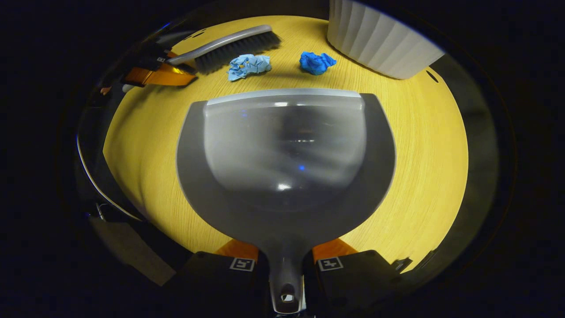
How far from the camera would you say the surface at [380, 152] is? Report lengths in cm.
11.2 centimetres
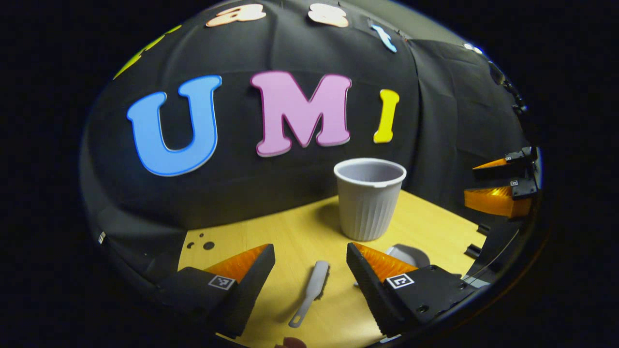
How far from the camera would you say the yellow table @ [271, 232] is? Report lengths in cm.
53.2 centimetres
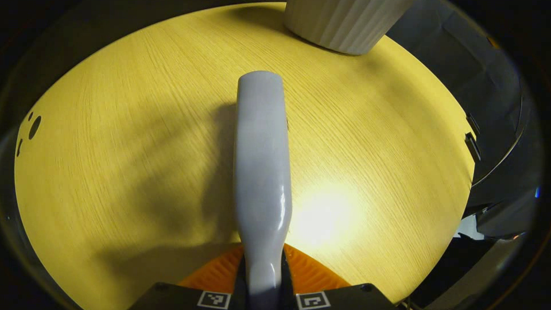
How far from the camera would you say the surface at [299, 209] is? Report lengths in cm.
17.3 centimetres
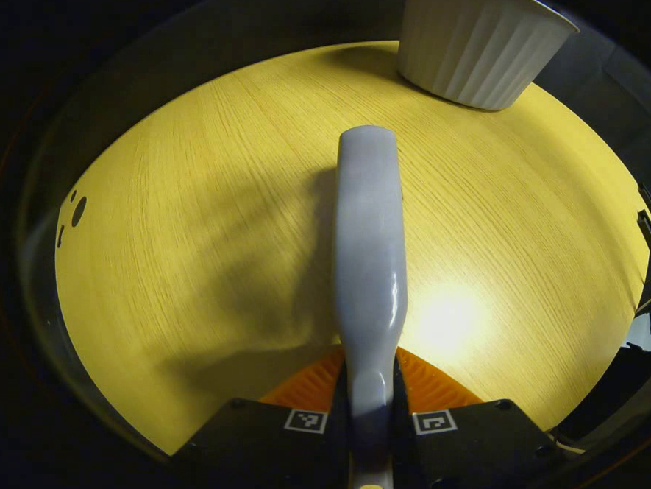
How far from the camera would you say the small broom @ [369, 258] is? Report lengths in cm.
10.9 centimetres
